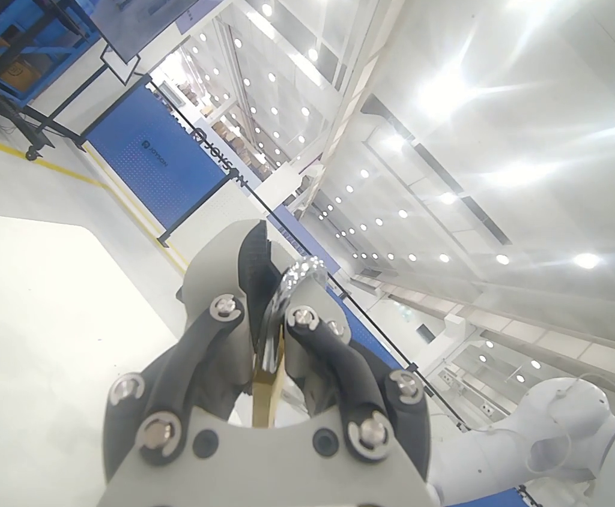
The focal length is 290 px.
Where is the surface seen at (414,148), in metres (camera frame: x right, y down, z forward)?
(1.896, -1.863, 5.234)

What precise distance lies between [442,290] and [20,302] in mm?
8245

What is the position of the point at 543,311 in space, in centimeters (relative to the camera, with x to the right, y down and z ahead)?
(429.7, 106.2, 550.6)

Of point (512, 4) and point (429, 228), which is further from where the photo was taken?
point (429, 228)

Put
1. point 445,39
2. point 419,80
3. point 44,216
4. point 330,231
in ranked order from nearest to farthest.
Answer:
point 44,216 < point 445,39 < point 419,80 < point 330,231

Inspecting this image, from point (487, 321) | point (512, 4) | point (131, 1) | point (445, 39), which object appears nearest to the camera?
point (131, 1)

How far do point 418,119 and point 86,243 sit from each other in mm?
5018

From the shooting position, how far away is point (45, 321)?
36.1 centimetres

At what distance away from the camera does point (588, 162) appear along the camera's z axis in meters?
3.263

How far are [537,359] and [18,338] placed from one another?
291.45 inches

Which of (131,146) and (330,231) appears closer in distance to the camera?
(131,146)

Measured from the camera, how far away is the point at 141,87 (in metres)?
3.150

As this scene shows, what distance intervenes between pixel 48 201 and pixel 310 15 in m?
4.768

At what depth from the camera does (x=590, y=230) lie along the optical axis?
3.790 metres

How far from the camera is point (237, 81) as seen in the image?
6733mm

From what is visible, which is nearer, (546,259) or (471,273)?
(546,259)

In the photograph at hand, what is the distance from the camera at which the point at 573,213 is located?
3.813m

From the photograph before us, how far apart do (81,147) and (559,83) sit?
534.5 cm

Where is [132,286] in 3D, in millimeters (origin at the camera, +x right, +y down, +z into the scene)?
(-414, 79, 637)

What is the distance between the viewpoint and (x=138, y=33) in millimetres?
2052

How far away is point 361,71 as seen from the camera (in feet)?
14.274

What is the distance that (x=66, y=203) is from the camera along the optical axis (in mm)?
2000

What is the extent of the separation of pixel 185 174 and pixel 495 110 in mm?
3862
